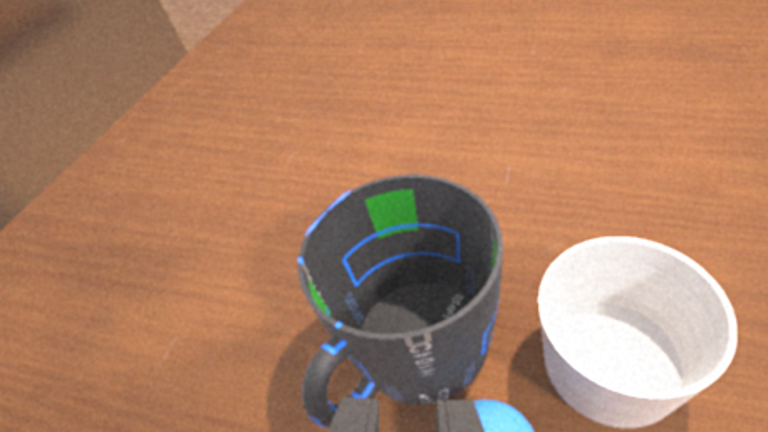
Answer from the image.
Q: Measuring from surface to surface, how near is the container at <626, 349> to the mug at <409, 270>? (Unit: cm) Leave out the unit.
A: 2
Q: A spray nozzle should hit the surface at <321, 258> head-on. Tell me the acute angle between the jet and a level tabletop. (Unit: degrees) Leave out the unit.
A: 2
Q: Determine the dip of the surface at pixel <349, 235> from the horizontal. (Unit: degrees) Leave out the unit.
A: 87
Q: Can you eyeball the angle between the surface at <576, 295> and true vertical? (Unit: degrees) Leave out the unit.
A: 7
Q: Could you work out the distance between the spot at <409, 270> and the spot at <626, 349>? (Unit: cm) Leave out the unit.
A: 12
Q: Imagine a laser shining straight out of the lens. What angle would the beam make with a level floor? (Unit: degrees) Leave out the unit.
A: 46
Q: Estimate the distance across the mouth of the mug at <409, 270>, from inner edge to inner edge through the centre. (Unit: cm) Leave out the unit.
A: 8
